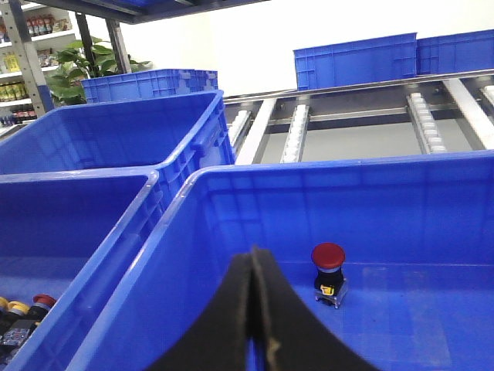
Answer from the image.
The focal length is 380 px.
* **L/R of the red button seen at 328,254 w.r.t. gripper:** right
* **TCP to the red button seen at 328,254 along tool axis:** 27.9 centimetres
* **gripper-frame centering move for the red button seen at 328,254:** 9.4 centimetres to the right, 16.7 centimetres down
